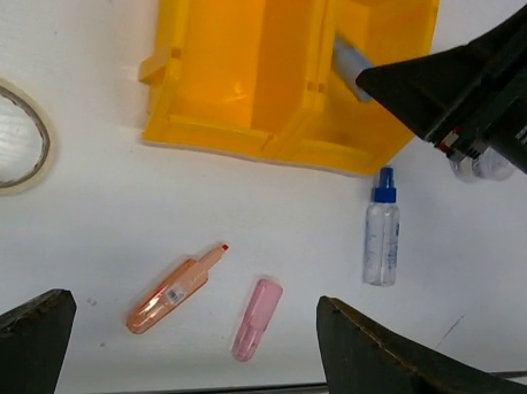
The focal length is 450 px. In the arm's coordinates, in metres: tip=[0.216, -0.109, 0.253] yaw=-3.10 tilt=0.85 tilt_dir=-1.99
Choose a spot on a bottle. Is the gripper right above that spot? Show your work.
Bottle: pixel (383, 213)
Spot straight below the gripper: (68, 233)
Offset right in the picture ≈ 0.322 m
Offset up in the picture ≈ 0.013 m
Picture right, in the arm's axes = (cos(yaw), sin(yaw)) = (cos(-3.10), sin(-3.10)) = (-0.999, -0.042)
Picture up, in the arm's axes = (-sin(yaw), cos(yaw)) = (0.042, -0.999)
Move = offset right × picture right + offset up × picture up = 0.322 × (-0.999, -0.042) + 0.013 × (0.042, -0.999) = (-0.321, -0.027) m
Target = tip + move = (0.216, -0.109) + (-0.321, -0.027) = (-0.105, -0.136) m
Distance to move = √((-0.321)² + (-0.027)²) = 0.322 m
Lined up (within 0.02 m)? 0.322 ≥ 0.02, so no
